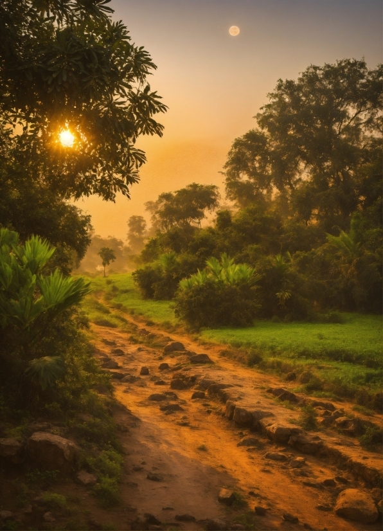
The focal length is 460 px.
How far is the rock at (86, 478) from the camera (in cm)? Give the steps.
Endpoints: (76, 474), (96, 482)
Real span ~ 25.1 cm
Span in the image = sqrt((96 - 76)**2 + (482 - 474)**2) = 22 px
Depth = focal length * real span / span in the image = 460 * 25.1 / 22 = 524.8 cm
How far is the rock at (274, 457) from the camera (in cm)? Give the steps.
Endpoints: (264, 455), (288, 458)
Real span ~ 37.0 cm
Span in the image = sqrt((288 - 264)**2 + (458 - 455)**2) = 24 px
Depth = focal length * real span / span in the image = 460 * 37.0 / 24 = 709.2 cm
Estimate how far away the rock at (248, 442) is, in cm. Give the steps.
Endpoints: (237, 442), (260, 442)
Real span ~ 39.1 cm
Span in the image = 260 - 237 = 23 px
Depth = focal length * real span / span in the image = 460 * 39.1 / 23 = 782.0 cm
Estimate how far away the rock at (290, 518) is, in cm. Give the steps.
Endpoints: (282, 515), (298, 520)
Real span ~ 19.7 cm
Span in the image = sqrt((298 - 282)**2 + (520 - 515)**2) = 17 px
Depth = focal length * real span / span in the image = 460 * 19.7 / 17 = 533.1 cm
